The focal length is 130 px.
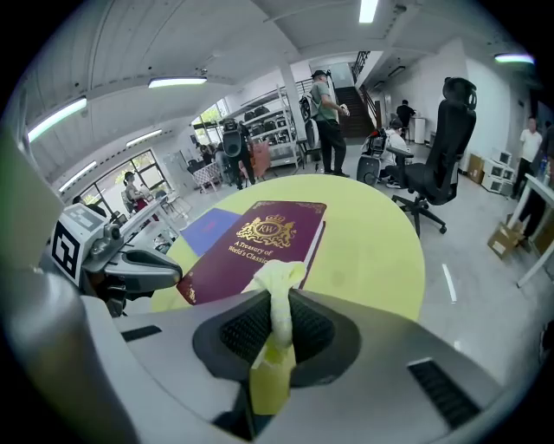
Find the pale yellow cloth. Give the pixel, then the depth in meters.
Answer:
[276,287], 0.095 meters

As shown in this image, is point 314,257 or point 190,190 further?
point 190,190

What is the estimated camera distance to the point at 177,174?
473.5 cm

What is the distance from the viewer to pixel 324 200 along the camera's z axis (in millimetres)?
310

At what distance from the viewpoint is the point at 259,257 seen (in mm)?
161

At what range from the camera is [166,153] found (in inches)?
163.77

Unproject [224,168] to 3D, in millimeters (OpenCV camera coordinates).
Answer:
(-1671, -1735, 3653)

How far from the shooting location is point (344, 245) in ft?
0.64

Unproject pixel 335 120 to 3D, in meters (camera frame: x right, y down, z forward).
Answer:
(0.800, -1.491, 1.495)

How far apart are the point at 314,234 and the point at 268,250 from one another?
62 mm

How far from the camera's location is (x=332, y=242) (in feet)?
0.68

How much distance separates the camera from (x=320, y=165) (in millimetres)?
2852

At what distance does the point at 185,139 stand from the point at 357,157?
6847 millimetres

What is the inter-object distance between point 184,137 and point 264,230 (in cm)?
730.7

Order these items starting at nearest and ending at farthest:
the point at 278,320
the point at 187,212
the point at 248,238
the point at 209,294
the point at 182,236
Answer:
the point at 278,320
the point at 209,294
the point at 248,238
the point at 182,236
the point at 187,212

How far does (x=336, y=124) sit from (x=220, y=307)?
2250 millimetres

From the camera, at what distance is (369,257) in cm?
16.7
